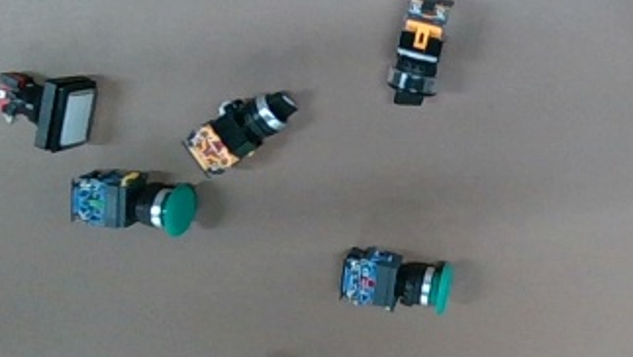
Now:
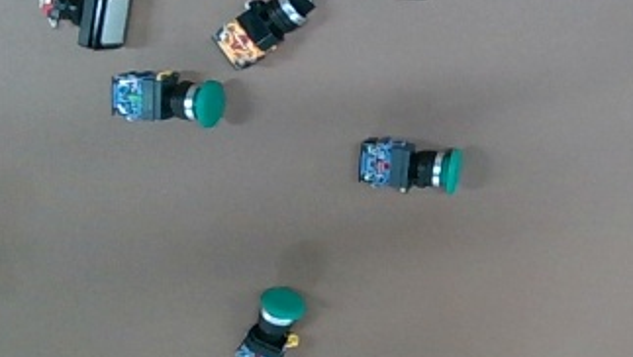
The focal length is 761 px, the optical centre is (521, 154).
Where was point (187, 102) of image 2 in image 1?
[154, 209]
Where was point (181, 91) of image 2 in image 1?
[148, 196]
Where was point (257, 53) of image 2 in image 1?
[232, 160]
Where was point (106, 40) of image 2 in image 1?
[66, 140]
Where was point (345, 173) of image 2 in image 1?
[326, 285]
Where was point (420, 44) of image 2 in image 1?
[411, 151]
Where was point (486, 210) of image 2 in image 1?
[478, 326]
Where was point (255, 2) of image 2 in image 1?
[231, 105]
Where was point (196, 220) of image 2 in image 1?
[163, 327]
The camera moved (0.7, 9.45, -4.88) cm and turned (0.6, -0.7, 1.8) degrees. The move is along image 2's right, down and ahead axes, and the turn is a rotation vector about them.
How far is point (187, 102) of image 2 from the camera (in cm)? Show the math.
Same point in image 1: (154, 209)
Lens distortion: small
With the camera's turn undone = (154, 209) rotated by (-0.6, 0.7, -1.8) degrees = (167, 228)
Disparity in y = 228 - 102 = 126 px
Pixels from centre = 228 - 154 = 74 px
Depth = (focal length * move down - pixels from centre * move ahead) / disparity = (761 * 9.45 - 74 * (-4.88)) / 126 = (7191.45 - (-361.12)) / 126 = 7552.57 / 126 = 59.9 cm
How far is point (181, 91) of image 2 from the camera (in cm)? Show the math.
Same point in image 1: (148, 196)
Lens distortion: small
With the camera's turn undone = (148, 196) rotated by (-0.6, 0.7, -1.8) degrees = (161, 215)
Disparity in y = 215 - 91 = 124 px
Pixels from centre = 215 - 154 = 61 px
Depth = (focal length * move down - pixels from centre * move ahead) / disparity = (761 * 9.45 - 61 * (-4.88)) / 124 = (7191.45 - (-297.68)) / 124 = 7489.13 / 124 = 60.4 cm
